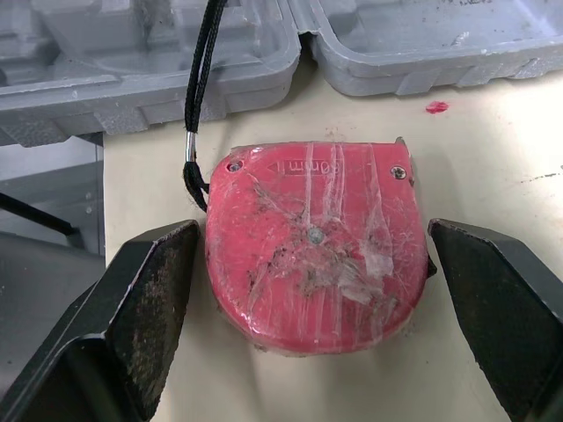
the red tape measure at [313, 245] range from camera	8 centimetres
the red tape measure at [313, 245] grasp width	5 centimetres
